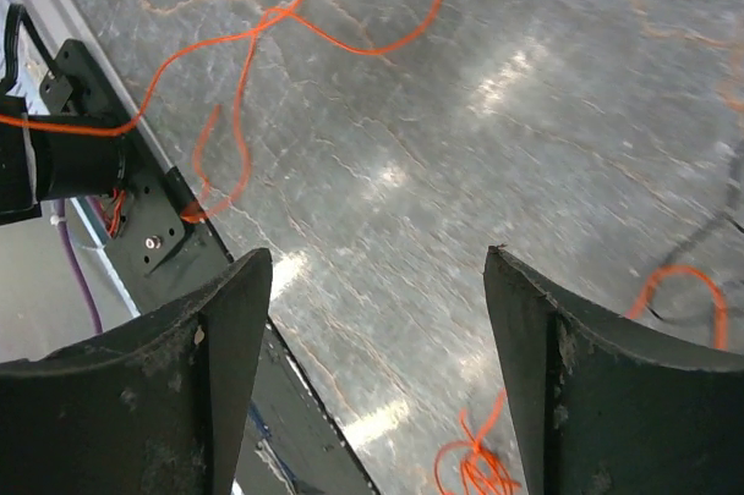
**Tell me the gap between the fingertips and the purple hose @ column 85, row 284. Give it in inches. No need to be exact. Answer in a sentence.**
The gap is 15 inches.

